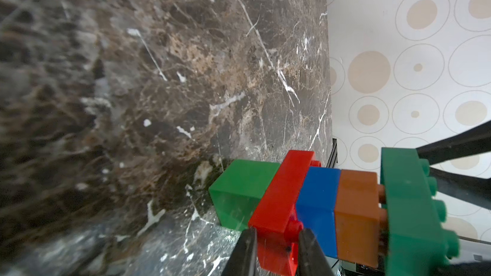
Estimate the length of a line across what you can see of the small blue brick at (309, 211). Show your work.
Physical span ~ 1.9 cm
Endpoints: (296, 211), (333, 212)
Span in pixels = sqrt((333 - 296)**2 + (212 - 211)**2) = 37 px
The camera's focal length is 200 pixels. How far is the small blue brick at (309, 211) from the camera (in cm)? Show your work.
Distance from the camera = focal length * physical span / span in pixels = 200 * 1.9 / 37 = 10.3 cm
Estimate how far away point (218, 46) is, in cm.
13.4
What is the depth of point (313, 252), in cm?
7.6
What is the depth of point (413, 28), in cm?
48.1
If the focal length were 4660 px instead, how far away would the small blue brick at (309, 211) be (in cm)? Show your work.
Distance from the camera = focal length * physical span / span in pixels = 4660 * 1.9 / 37 = 239.3 cm
